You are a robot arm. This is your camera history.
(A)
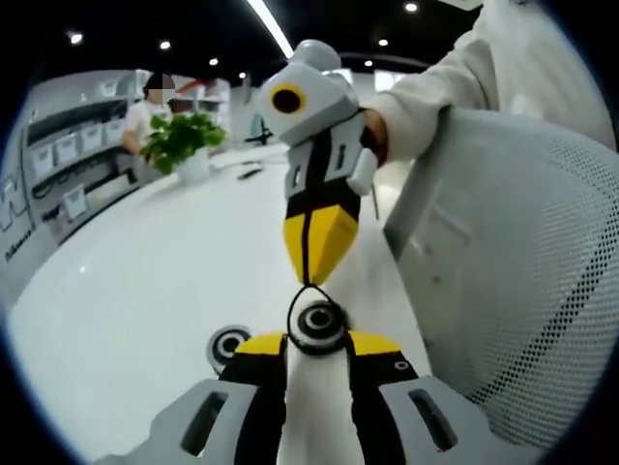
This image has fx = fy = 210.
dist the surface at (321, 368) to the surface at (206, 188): 612 mm
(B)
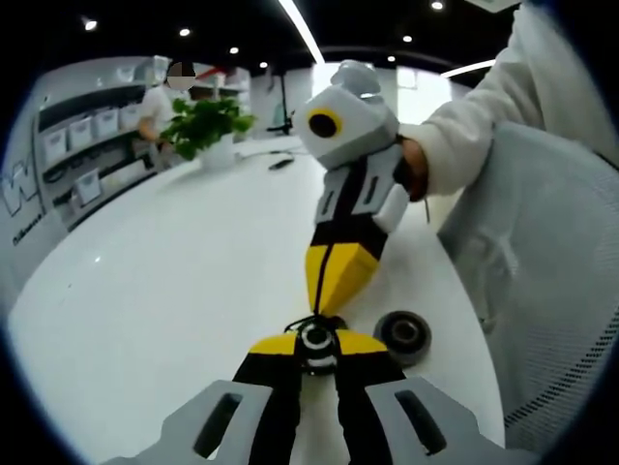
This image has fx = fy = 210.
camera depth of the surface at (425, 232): 253 mm
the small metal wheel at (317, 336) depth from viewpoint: 120 mm
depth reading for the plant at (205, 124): 546 mm
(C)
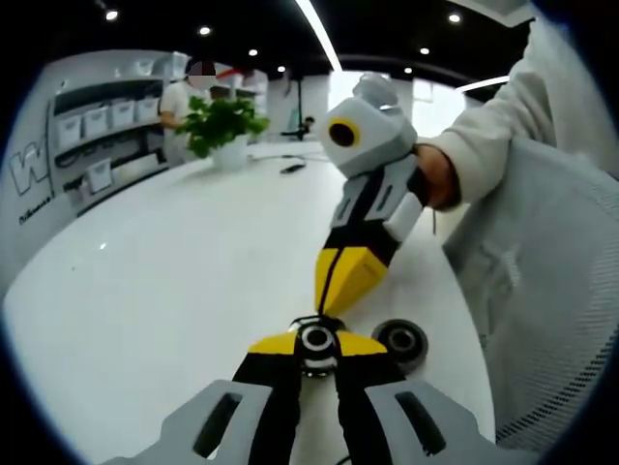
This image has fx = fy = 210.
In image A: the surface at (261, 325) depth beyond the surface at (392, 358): 81 mm
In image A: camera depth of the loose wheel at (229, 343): 119 mm
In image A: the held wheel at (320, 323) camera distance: 135 mm
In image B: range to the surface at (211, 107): 535 mm
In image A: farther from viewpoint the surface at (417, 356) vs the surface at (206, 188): the surface at (206, 188)
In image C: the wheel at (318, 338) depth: 126 mm
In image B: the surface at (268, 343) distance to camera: 91 mm
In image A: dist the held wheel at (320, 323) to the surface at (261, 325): 52 mm
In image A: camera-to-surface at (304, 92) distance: 127 mm
